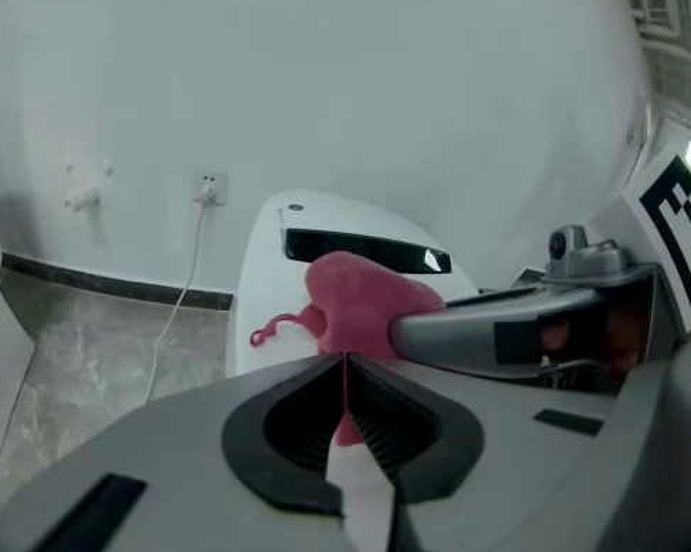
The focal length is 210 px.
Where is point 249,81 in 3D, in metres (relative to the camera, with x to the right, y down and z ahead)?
(-0.197, -0.392, 0.306)

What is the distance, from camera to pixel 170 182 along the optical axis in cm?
38.7

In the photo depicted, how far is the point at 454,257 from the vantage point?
2.685ft

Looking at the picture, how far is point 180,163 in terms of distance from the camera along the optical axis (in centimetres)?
36.8

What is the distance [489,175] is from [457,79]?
34.0 cm

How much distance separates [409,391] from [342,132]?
0.513m

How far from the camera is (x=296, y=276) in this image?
22.3 cm

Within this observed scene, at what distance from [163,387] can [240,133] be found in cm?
66.5

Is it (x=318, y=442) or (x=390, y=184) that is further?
(x=390, y=184)

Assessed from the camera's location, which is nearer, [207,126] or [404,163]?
[207,126]

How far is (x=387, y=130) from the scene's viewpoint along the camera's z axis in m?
0.442

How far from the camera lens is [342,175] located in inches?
19.48

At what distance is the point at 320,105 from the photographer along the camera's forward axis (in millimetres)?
374

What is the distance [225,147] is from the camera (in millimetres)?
381

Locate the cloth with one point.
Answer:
(355, 301)

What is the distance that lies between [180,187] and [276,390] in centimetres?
55.2

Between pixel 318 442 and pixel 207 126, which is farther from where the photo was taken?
pixel 207 126

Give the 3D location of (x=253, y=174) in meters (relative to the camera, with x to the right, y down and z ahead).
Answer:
(-0.214, -0.234, 0.437)
